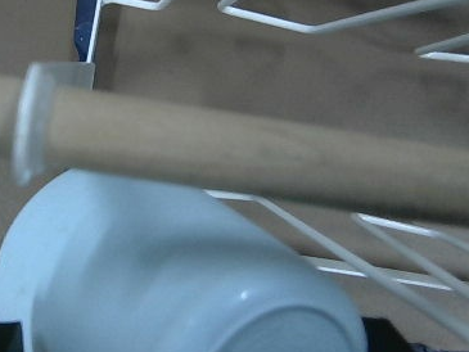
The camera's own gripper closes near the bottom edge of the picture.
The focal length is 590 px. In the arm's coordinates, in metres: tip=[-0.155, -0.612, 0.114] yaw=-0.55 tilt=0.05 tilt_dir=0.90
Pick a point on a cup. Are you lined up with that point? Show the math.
Cup: at (177, 315)
Spot straight below the gripper: (168, 240)
Offset right in the picture ≈ -0.005 m
Offset up in the picture ≈ 0.026 m, ignoring height (the point only appears below the landing spot because of the viewpoint)
Picture right, in the arm's axes = (cos(yaw), sin(yaw)) = (cos(-0.55), sin(-0.55)) = (0.853, -0.523)
Picture up, in the arm's axes = (-sin(yaw), cos(yaw)) = (0.523, 0.853)
Move = offset right × picture right + offset up × picture up = -0.005 × (0.853, -0.523) + 0.026 × (0.523, 0.853) = (0.009, 0.025) m
Target = tip + move = (-0.155, -0.612) + (0.009, 0.025) = (-0.146, -0.587) m
Distance to move = √(0.009² + 0.025²) = 0.027 m
Lined up (within 0.02 m)? 0.027 ≥ 0.02, so no
